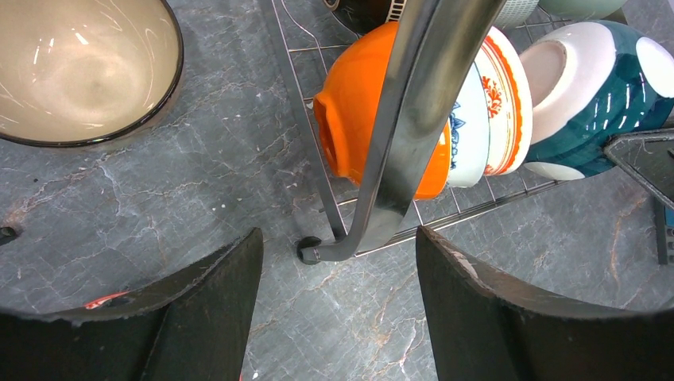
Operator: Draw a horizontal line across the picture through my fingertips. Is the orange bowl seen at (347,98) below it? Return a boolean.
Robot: false
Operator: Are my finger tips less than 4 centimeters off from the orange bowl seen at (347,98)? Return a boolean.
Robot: false
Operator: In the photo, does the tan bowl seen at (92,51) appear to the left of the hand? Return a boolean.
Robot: true
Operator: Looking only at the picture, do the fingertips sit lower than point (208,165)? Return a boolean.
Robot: true
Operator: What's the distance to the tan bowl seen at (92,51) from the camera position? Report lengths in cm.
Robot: 25 centimeters
